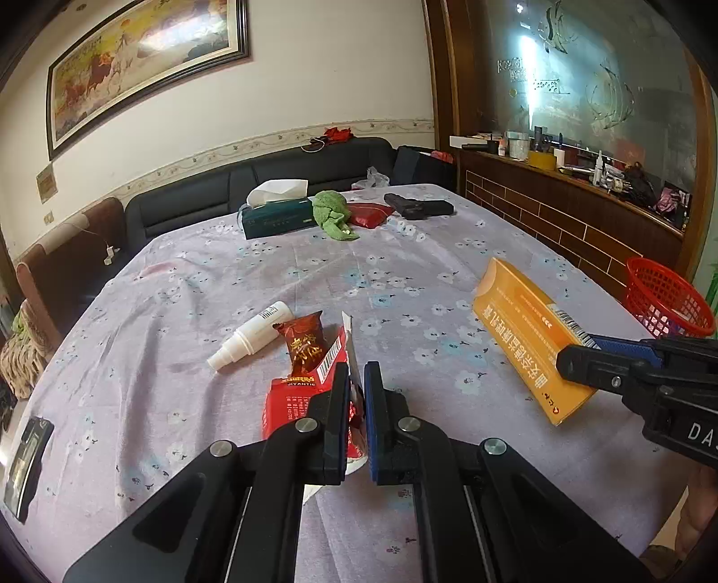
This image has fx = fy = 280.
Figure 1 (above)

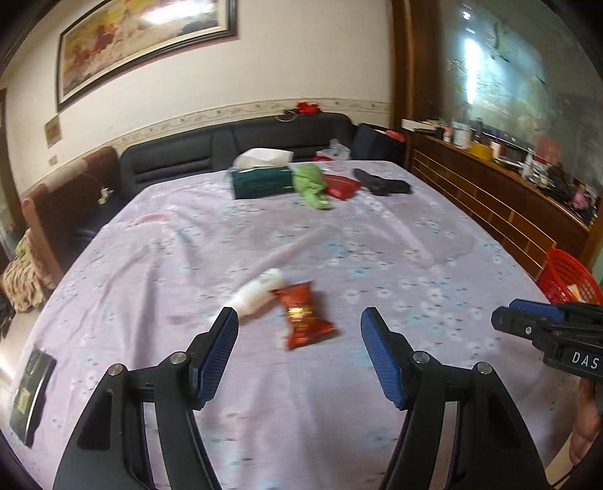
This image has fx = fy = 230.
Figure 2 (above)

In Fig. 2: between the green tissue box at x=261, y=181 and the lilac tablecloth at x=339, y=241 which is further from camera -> The green tissue box is deeper.
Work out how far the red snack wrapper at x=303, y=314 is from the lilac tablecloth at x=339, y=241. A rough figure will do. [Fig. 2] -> Straight line: 174 mm.
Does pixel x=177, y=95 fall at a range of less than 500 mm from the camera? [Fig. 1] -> no
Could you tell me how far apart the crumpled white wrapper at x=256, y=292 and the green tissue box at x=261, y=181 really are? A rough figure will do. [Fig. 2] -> Best guess: 315 mm.
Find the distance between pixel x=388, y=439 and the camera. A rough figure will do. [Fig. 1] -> 74 mm or so.
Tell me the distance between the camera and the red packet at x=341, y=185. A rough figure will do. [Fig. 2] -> Depth: 510 mm.
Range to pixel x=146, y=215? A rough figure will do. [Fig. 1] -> Maybe 1313 mm.
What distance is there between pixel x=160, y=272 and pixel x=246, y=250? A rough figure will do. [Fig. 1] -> I'd say 188 mm.
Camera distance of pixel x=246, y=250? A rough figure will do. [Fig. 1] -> I'd say 468 mm.
